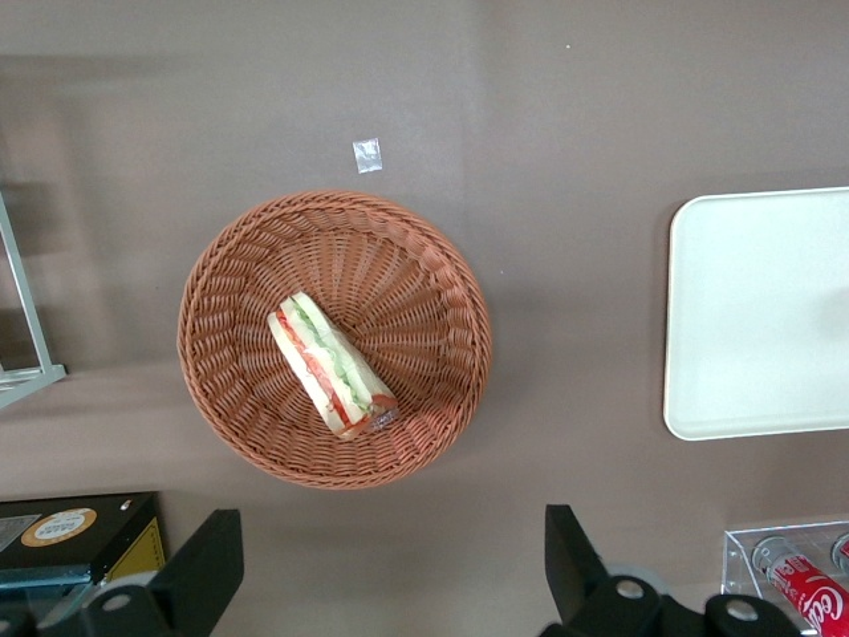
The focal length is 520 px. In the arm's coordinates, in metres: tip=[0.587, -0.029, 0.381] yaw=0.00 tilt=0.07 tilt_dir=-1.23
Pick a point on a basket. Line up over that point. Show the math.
Basket: at (378, 268)
Where the gripper would land: (405, 293)
Gap right in the picture ≈ -0.025 m
Gap up in the picture ≈ 0.026 m
Picture right, in the arm's axes = (cos(yaw), sin(yaw)) = (cos(0.00), sin(0.00)) = (1.000, 0.000)
Picture up, in the arm's axes = (-sin(yaw), cos(yaw)) = (0.000, 1.000)
Move = gap right · picture right + gap up · picture up = -0.025 · (1.000, 0.000) + 0.026 · (0.000, 1.000) = (-0.025, 0.026) m
Goal = tip + move = (0.587, -0.029) + (-0.025, 0.026) = (0.562, -0.003) m
Distance to move = √((-0.025)² + 0.026²) = 0.036 m
Already lined up (within 0.02 m)? 0.036 ≥ 0.02, so no
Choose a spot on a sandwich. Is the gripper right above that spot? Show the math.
Sandwich: at (352, 398)
Where the gripper would land: (405, 293)
Gap right in the picture ≈ -0.044 m
Gap up in the picture ≈ -0.070 m
Picture right, in the arm's axes = (cos(yaw), sin(yaw)) = (cos(0.00), sin(0.00)) = (1.000, 0.000)
Picture up, in the arm's axes = (-sin(yaw), cos(yaw)) = (0.000, 1.000)
Move = gap right · picture right + gap up · picture up = -0.044 · (1.000, 0.000) + (-0.070) · (0.000, 1.000) = (-0.044, -0.070) m
Goal = tip + move = (0.587, -0.029) + (-0.044, -0.070) = (0.543, -0.099) m
Distance to move = √((-0.044)² + (-0.070)²) = 0.083 m
Lined up (within 0.02 m)? 0.083 ≥ 0.02, so no
